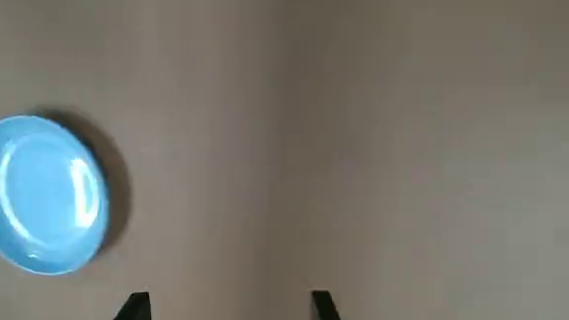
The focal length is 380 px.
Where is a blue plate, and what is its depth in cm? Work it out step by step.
Pixel: (39, 193)
Edge pixels: (38, 118), (38, 273)
Span in pixels = 273 - 118 = 155 px
Actual span ≈ 20.2 cm
Distance = focal length · actual span / span in pixels = 380 · 20.2 / 155 = 49.5 cm
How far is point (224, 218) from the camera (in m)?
0.441
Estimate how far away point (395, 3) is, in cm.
35.9
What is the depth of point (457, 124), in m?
0.365
